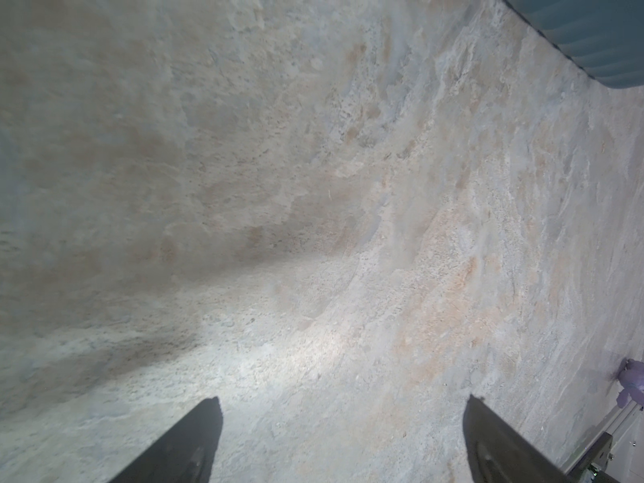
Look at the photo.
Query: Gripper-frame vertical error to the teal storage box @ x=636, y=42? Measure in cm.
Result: 12.2 up
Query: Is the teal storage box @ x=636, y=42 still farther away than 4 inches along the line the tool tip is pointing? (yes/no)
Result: yes
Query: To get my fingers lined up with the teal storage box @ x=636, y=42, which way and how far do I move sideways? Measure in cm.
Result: 20.1 to the right
